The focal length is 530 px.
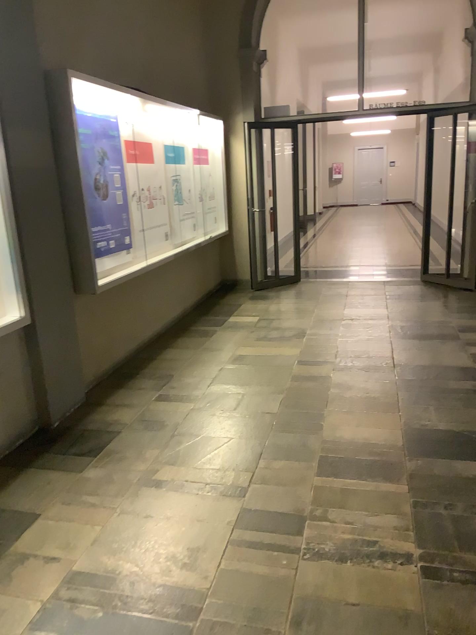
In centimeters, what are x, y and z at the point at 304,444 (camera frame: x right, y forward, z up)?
(38, 298, -76)

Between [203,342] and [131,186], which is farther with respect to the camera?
[203,342]

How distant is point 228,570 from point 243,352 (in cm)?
261

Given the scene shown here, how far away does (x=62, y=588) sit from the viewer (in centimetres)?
201

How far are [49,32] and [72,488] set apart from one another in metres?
2.80

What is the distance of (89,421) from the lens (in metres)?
3.44

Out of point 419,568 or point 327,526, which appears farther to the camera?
point 327,526

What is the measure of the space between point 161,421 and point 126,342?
1353 millimetres

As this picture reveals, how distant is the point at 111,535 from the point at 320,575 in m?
0.91

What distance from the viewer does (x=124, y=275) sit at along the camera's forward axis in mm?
4164

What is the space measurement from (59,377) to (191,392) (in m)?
0.93

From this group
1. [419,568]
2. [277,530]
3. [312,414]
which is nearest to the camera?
[419,568]

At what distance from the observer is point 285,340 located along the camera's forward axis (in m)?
4.86

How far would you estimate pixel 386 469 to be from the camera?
106 inches

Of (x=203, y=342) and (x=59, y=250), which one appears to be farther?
(x=203, y=342)

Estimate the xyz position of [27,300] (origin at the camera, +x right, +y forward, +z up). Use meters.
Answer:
(-1.21, 3.03, 0.06)

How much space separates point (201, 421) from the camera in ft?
10.9

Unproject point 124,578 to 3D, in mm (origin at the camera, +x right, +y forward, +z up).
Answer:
(-438, 2041, -1035)

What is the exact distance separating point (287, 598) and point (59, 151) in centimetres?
284

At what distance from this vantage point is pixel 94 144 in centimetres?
388

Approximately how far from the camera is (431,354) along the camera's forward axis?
170 inches

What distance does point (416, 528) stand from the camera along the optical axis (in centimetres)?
225

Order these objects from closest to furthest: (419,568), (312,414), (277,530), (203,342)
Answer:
(419,568) → (277,530) → (312,414) → (203,342)
